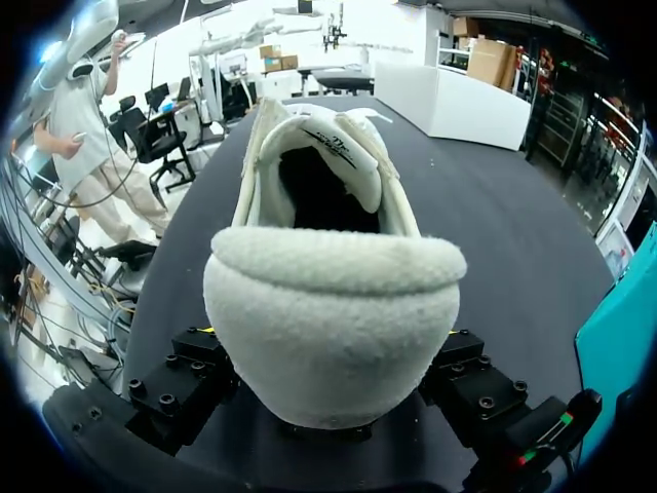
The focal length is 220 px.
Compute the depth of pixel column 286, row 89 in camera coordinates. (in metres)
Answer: 2.864 metres
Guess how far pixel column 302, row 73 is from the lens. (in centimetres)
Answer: 212.2 centimetres
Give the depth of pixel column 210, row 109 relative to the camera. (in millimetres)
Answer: 1543 millimetres
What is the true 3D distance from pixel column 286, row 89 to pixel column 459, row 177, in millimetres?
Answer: 3633 millimetres
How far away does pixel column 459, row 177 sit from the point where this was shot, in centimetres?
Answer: 25.4 centimetres
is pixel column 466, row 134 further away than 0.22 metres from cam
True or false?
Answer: True
